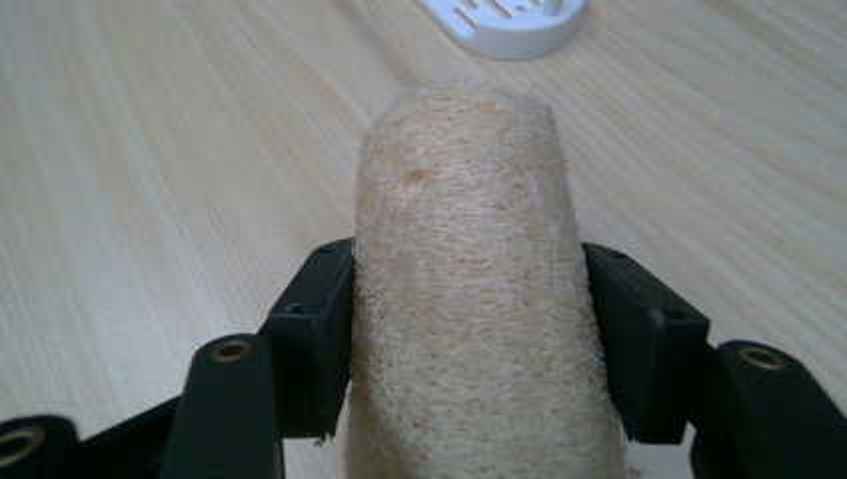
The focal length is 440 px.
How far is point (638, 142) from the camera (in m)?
0.177
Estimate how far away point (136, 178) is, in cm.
17.2
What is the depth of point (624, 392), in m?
0.073
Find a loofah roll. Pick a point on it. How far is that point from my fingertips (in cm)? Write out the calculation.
Where the fingertips would meet: pixel (456, 272), depth: about 11.2 cm
Loofah roll: pixel (480, 404), depth: about 6.6 cm
Ahead = object depth - fingertip depth = 6.6 - 11.2 = -4.6 cm
Right of the fingertips: about 0.0 cm
Down from the fingertips: about 1.7 cm
Straight-line distance = sqrt(ahead^2 + right^2 + down^2) = sqrt((-4.6)^2 + 0.0^2 + 1.7^2) = 4.9 cm
